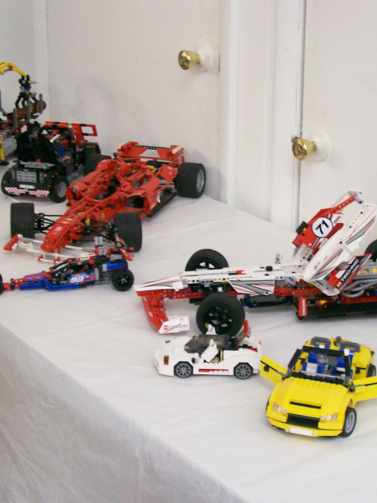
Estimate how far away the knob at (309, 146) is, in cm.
228.3
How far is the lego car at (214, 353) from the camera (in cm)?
176.4
